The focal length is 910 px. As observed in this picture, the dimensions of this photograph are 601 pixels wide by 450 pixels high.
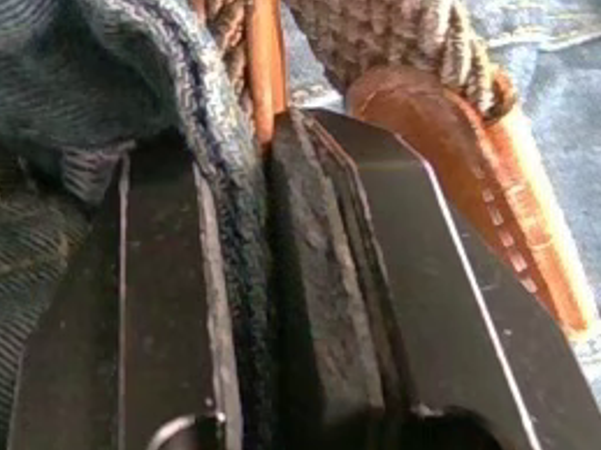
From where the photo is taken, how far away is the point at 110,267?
67 mm

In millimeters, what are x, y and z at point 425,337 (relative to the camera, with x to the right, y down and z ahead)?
(8, 7, 64)

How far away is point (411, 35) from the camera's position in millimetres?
105

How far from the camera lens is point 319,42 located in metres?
0.112

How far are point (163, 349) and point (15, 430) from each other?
0.036 feet

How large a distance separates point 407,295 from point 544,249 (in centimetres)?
4.4

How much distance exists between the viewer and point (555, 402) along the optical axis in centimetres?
6.4

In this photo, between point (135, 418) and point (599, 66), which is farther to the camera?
point (599, 66)

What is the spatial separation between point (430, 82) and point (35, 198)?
0.163 feet

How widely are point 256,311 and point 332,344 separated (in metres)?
0.012

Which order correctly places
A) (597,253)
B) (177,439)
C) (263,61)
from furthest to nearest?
(597,253) → (263,61) → (177,439)

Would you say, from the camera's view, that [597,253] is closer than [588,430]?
No

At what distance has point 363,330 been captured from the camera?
0.065 m

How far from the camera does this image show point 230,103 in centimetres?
8.0

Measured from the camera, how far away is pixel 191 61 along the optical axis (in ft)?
0.254

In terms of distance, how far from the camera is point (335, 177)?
0.255ft

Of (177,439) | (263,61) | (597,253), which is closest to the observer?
(177,439)

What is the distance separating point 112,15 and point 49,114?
17mm

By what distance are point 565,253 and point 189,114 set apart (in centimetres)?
5.1

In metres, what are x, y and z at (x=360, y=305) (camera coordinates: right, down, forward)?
(0.004, 0.006, 0.067)

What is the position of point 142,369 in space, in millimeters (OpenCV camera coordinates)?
(-11, 10, 61)

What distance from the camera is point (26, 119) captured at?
0.296 ft
